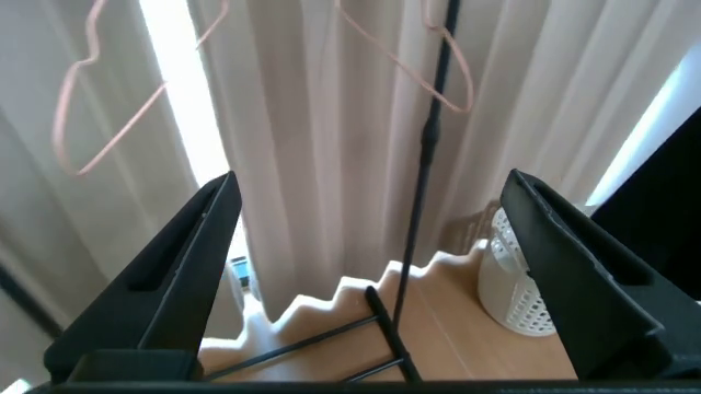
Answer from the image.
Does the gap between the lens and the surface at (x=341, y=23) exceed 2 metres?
no
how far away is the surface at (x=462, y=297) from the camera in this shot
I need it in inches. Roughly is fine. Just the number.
53
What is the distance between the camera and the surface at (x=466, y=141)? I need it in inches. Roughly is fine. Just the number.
40
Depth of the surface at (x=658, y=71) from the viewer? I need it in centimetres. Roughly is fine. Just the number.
112
